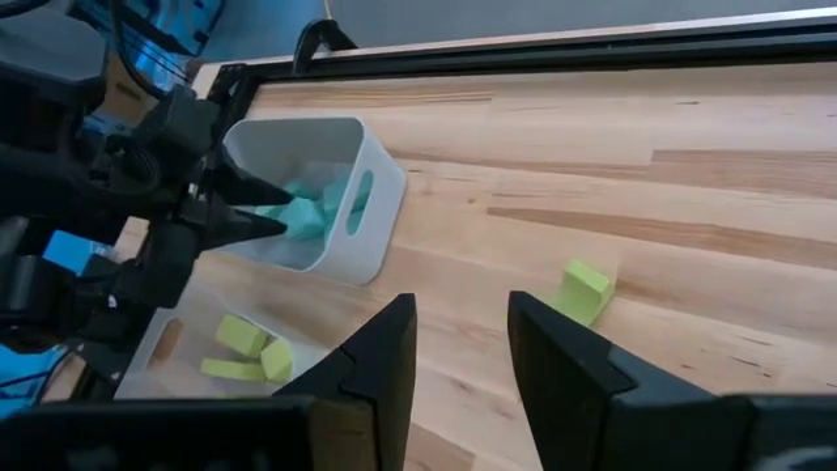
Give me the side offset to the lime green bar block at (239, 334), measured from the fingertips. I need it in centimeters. 20.2 to the left
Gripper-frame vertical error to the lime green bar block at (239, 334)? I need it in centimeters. 18.8 down
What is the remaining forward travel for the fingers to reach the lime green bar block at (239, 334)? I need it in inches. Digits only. 10.7
